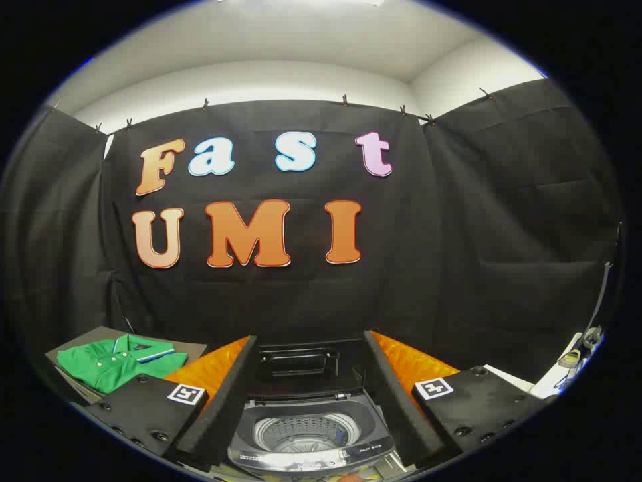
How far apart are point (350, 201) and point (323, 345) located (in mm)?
750

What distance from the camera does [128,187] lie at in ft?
2.676

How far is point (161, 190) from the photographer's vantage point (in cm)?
86.2

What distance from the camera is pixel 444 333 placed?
993 mm

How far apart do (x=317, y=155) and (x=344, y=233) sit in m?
0.456

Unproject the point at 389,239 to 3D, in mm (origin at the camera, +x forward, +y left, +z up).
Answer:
(1036, -335, 12)

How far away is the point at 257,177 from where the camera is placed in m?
0.952

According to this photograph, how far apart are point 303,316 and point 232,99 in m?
1.447

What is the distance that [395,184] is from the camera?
1.061 metres

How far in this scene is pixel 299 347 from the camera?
0.470 meters

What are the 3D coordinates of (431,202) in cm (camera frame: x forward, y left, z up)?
(107.9, -60.3, 24.6)

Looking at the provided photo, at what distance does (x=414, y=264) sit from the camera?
3.418 feet

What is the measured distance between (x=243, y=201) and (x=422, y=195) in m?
0.911

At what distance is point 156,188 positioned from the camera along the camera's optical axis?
0.853 metres

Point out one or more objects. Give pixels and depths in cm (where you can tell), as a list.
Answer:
- washing machine (311, 435)
- lid (303, 367): 46.3 cm
- green shirt (113, 361)

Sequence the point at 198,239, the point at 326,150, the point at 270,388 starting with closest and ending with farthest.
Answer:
the point at 270,388
the point at 198,239
the point at 326,150

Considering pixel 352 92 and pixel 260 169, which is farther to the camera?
pixel 352 92

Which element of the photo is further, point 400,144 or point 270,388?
point 400,144
